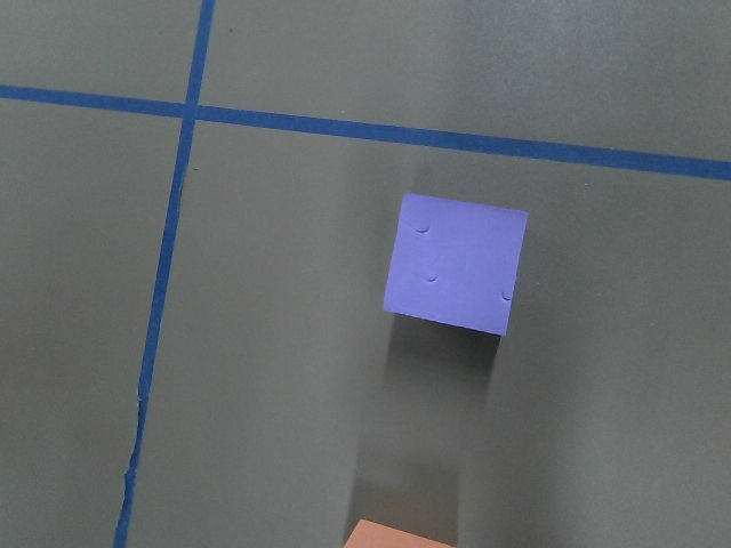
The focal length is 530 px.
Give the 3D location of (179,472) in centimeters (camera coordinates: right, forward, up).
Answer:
(-12.6, 35.8, -13.6)

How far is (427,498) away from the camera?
316 mm

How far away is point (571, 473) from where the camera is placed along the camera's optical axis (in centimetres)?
29.7

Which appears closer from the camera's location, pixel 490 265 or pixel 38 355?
pixel 490 265

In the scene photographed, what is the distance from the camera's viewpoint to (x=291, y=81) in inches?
13.48

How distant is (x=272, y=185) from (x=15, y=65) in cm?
23.5

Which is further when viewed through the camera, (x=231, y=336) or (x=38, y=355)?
(x=38, y=355)

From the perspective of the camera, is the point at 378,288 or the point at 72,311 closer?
the point at 378,288

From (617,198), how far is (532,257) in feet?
0.183

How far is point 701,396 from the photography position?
28.2 cm

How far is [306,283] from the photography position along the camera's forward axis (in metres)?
0.338

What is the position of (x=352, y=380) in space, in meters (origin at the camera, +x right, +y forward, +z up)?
(-0.008, 0.329, -0.068)

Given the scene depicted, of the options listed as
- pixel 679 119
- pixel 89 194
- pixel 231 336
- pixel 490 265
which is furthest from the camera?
pixel 89 194

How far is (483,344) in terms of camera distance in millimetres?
310

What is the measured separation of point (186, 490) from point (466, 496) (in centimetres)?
18.7

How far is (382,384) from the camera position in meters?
0.324

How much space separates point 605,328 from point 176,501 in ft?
0.978

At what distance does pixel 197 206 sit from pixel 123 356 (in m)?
0.119

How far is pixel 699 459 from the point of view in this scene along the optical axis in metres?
0.281

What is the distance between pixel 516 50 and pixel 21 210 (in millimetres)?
368

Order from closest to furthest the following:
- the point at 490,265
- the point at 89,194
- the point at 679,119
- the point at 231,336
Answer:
1. the point at 490,265
2. the point at 679,119
3. the point at 231,336
4. the point at 89,194

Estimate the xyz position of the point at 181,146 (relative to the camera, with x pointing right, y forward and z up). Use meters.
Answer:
(-0.127, 0.362, 0.086)

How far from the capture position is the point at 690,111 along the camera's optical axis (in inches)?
11.23
